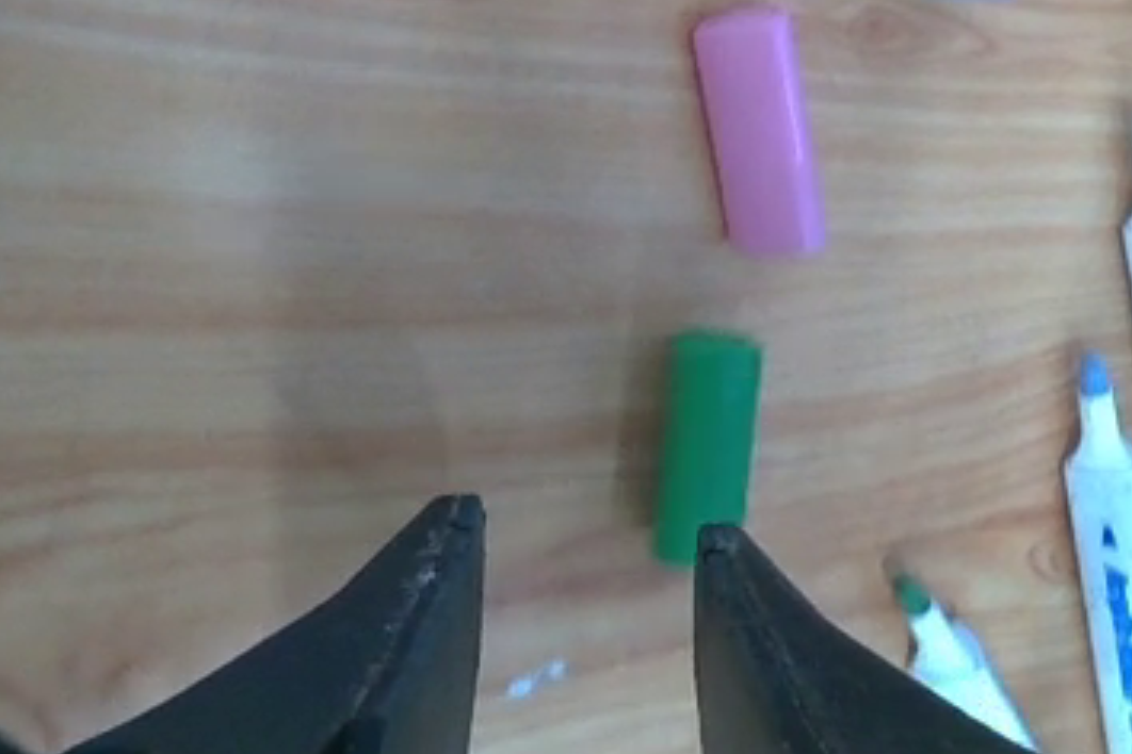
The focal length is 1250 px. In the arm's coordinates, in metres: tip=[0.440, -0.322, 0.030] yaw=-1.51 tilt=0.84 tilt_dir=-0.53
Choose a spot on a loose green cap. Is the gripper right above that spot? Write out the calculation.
Loose green cap: pixel (705, 448)
Where the gripper would land: (525, 507)
Offset right in the picture ≈ 0.022 m
Offset up in the picture ≈ 0.007 m
Picture right, in the arm's axes = (cos(yaw), sin(yaw)) = (cos(-1.51), sin(-1.51)) = (0.061, -0.998)
Picture up, in the arm's axes = (-sin(yaw), cos(yaw)) = (0.998, 0.061)
Move = offset right * picture right + offset up * picture up = 0.022 * (0.061, -0.998) + 0.007 * (0.998, 0.061) = (0.008, -0.022) m
Target = tip + move = (0.440, -0.322) + (0.008, -0.022) = (0.448, -0.344) m
Length of the move = sqrt(0.008^2 + (-0.022)^2) = 0.023 m
Lined up (within 0.02 m)? 0.023 >= 0.02, so no
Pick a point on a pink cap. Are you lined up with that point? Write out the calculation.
Pink cap: pixel (756, 129)
Where the gripper would land: (525, 507)
Offset right in the picture ≈ 0.027 m
Offset up in the picture ≈ 0.048 m
Picture right, in the arm's axes = (cos(yaw), sin(yaw)) = (cos(-1.51), sin(-1.51)) = (0.061, -0.998)
Picture up, in the arm's axes = (-sin(yaw), cos(yaw)) = (0.998, 0.061)
Move = offset right * picture right + offset up * picture up = 0.027 * (0.061, -0.998) + 0.048 * (0.998, 0.061) = (0.050, -0.024) m
Target = tip + move = (0.440, -0.322) + (0.050, -0.024) = (0.490, -0.346) m
Length of the move = sqrt(0.050^2 + (-0.024)^2) = 0.055 m
Lined up (within 0.02 m)? 0.055 >= 0.02, so no
